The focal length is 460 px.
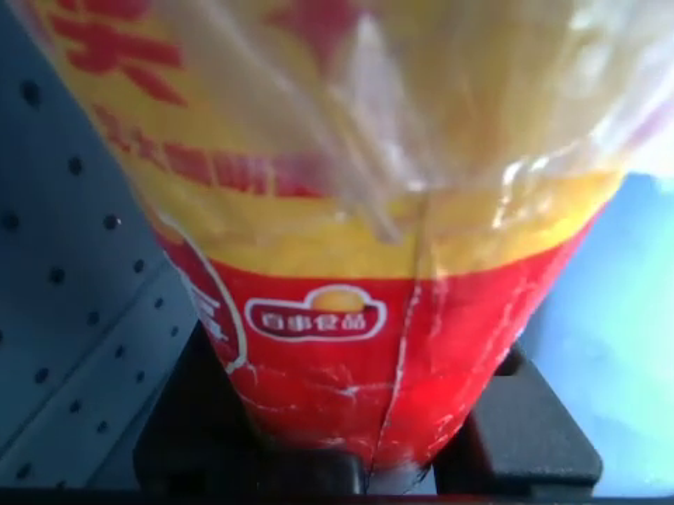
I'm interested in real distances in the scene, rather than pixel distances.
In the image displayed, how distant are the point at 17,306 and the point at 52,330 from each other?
0.057 ft

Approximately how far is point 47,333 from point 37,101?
0.073 metres

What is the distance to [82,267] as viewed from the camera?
0.147 metres

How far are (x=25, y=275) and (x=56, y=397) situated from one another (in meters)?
0.051

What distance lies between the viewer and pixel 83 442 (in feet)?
0.563

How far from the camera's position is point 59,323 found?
145 mm

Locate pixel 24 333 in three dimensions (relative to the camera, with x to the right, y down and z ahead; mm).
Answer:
(-96, 25, 133)

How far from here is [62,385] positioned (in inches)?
6.03

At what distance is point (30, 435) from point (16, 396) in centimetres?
2.0

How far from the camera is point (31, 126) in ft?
0.380

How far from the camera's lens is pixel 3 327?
0.412ft

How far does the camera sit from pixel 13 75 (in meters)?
0.107

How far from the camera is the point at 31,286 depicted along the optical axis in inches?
5.13

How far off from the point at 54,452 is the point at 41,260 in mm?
78

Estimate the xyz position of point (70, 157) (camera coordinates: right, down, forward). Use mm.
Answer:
(-78, -28, 130)

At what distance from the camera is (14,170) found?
0.377 ft

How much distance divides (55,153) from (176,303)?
0.094m

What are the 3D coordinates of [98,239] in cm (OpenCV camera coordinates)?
(-8.1, -0.4, 14.9)
